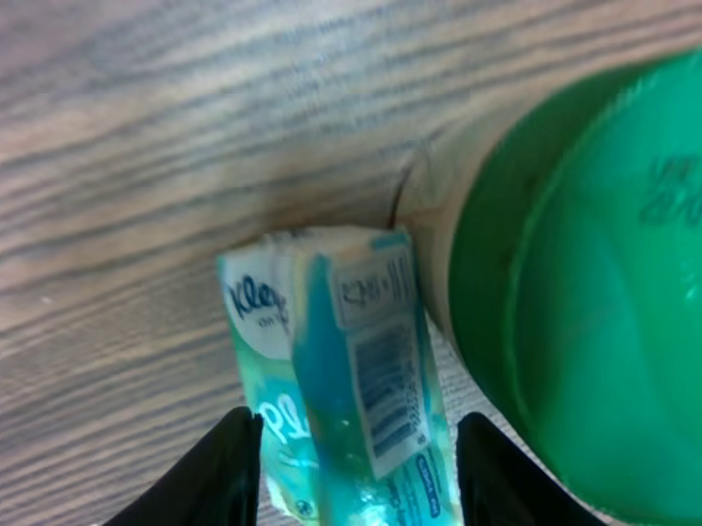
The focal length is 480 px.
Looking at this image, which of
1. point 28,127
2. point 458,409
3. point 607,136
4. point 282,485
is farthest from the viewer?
point 458,409

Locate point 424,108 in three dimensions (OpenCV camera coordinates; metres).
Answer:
(0.021, -0.043, 0.132)

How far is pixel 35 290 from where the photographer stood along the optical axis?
13.3cm

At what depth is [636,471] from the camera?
0.06 m

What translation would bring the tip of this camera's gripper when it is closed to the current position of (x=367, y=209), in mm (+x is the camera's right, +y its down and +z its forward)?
(1, -50, 41)

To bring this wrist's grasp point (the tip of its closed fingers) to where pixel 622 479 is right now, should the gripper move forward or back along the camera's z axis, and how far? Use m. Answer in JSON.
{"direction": "back", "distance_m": 0.034}

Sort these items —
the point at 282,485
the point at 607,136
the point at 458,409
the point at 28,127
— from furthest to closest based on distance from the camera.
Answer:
the point at 458,409 > the point at 28,127 > the point at 282,485 > the point at 607,136

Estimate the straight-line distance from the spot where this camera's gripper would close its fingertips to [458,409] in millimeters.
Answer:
65

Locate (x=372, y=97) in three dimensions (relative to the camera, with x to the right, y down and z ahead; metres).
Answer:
(0.006, -0.046, 0.131)

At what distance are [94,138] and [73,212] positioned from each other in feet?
0.07

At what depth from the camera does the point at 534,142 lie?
0.06m

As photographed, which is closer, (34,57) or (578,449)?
(578,449)

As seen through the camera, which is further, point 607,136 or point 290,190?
point 290,190

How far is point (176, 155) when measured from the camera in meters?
0.13

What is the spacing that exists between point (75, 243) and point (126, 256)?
0.01m

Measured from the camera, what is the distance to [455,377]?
0.15 meters

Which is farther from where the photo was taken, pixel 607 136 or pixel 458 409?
pixel 458 409

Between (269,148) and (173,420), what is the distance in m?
0.09

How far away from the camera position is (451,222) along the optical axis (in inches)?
3.04

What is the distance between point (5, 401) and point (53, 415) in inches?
0.52

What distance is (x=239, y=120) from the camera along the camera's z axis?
0.13 m

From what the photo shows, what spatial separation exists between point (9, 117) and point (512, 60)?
0.443 ft

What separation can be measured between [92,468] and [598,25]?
0.20 meters

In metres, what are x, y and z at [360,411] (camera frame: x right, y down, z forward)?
(0.002, 0.028, 0.091)

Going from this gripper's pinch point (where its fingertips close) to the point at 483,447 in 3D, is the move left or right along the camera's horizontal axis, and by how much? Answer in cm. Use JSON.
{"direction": "right", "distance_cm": 1.7}

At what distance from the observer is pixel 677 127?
52 millimetres

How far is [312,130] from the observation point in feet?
0.43
